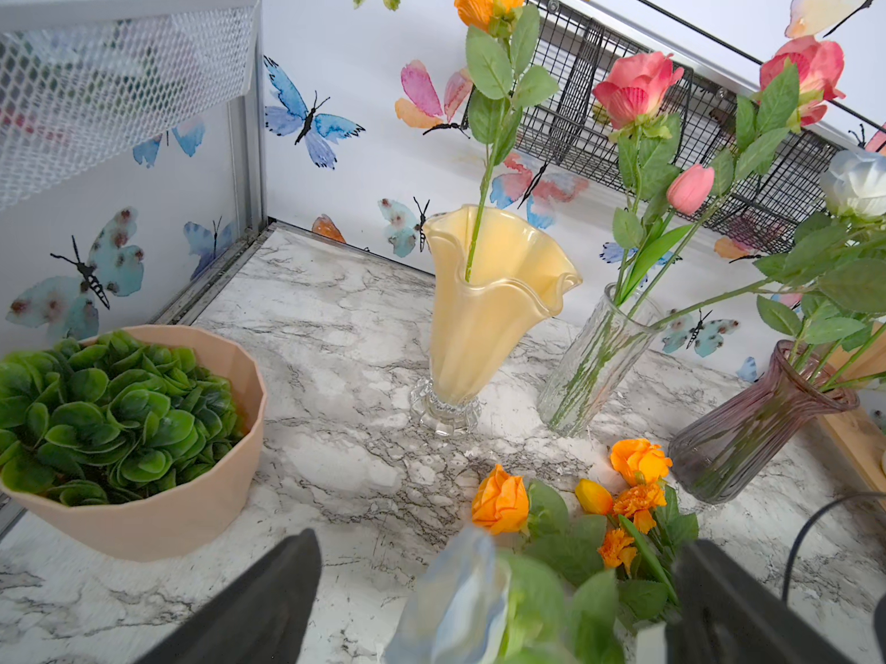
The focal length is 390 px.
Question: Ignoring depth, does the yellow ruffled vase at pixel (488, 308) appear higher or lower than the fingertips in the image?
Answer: Higher

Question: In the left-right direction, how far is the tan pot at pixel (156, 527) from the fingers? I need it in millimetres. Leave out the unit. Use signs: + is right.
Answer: -215

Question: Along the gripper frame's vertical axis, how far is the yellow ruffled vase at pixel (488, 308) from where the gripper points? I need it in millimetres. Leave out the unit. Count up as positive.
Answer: -35

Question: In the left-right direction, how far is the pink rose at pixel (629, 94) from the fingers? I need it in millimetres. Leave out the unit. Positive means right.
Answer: 130

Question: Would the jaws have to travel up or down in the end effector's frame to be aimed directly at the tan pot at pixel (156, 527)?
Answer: down

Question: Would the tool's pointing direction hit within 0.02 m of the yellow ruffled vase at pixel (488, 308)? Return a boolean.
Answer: False

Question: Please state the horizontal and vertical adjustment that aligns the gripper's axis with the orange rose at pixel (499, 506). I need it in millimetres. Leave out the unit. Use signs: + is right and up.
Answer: (4, -212)

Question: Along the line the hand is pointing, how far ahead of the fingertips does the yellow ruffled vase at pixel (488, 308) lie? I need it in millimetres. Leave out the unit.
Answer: 231

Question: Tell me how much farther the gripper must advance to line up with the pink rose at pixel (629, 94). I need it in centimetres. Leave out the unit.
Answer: 36.9

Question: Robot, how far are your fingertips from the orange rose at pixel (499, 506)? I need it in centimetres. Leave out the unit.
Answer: 28.9

